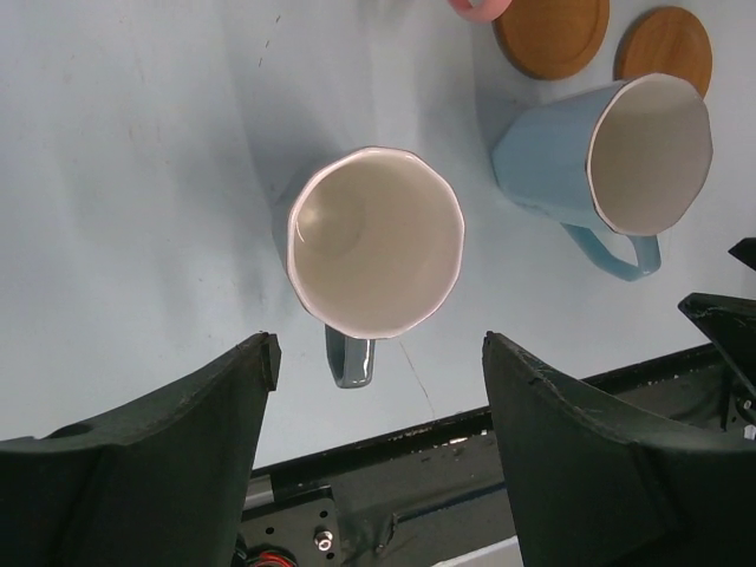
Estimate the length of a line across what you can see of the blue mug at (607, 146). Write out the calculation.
Physical size ≈ 9.7 cm
Endpoints: (551, 104), (687, 208)
Size in the image = √((687 − 551)² + (208 − 104)²) = 171 px
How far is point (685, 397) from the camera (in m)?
0.46
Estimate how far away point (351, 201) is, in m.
0.30
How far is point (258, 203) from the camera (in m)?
0.29
